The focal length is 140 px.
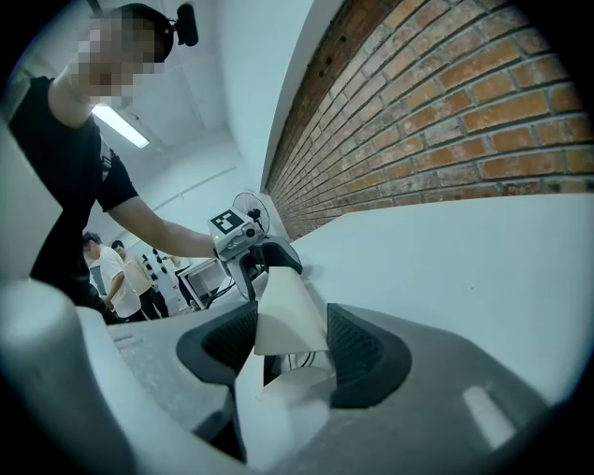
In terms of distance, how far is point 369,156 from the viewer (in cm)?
48.9

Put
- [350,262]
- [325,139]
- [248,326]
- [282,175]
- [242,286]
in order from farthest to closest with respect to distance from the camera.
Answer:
1. [282,175]
2. [325,139]
3. [350,262]
4. [242,286]
5. [248,326]

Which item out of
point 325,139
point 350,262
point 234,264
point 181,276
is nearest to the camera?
point 234,264

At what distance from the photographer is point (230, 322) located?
0.214 ft

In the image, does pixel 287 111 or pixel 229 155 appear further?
pixel 229 155

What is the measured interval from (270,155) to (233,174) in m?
1.733

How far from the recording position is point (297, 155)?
98.3 centimetres

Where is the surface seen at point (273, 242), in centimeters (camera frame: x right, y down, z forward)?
(-4.3, 1.0, 25.8)

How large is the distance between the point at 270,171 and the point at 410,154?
1756 millimetres

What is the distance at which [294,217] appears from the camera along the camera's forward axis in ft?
6.130

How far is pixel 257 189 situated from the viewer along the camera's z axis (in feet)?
8.326

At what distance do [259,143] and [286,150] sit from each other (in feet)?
1.072

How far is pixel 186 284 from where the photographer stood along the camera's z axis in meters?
2.015

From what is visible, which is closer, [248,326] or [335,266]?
[248,326]

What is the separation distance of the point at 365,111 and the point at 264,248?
0.581m

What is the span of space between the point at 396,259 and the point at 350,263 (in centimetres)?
7.9

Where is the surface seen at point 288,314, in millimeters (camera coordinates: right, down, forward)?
(-6, 61, 104)

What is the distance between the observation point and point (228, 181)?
2578 mm

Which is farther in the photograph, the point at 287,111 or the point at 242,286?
the point at 287,111

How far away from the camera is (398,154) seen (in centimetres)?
38.0

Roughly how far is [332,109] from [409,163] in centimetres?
40.9

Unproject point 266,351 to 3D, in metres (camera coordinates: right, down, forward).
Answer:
(-0.021, 0.078, 0.081)

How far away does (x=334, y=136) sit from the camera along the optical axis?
0.586 meters
